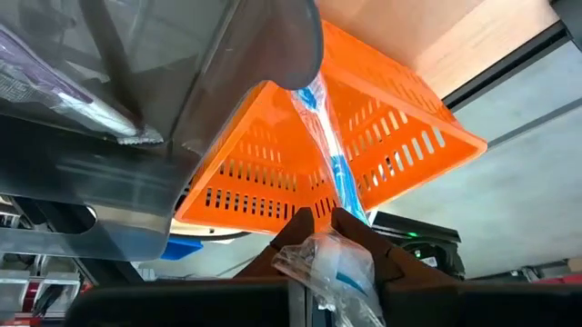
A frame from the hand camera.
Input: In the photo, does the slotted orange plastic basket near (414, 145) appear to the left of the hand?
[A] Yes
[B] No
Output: [B]
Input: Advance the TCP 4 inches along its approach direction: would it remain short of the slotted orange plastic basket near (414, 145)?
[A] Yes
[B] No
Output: [B]
